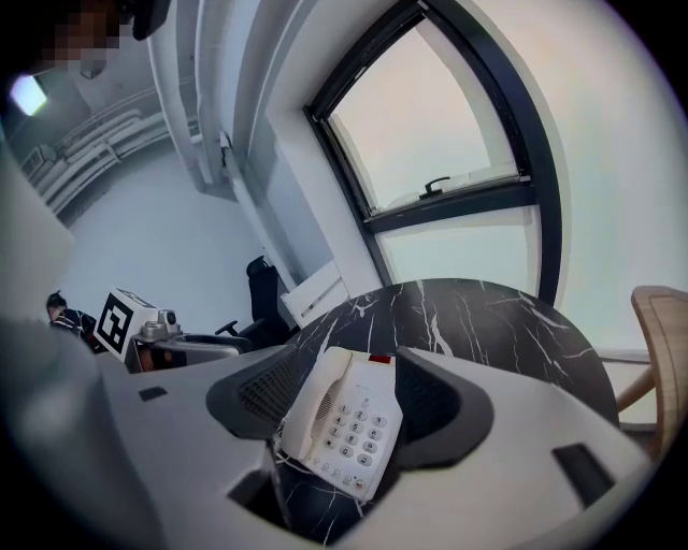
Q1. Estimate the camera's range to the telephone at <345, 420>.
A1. 188mm

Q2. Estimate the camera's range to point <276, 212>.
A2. 1343mm

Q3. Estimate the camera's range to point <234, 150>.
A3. 1089mm

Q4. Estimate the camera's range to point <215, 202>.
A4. 1368mm

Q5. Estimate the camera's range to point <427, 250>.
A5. 839mm

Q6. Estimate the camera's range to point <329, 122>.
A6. 781mm

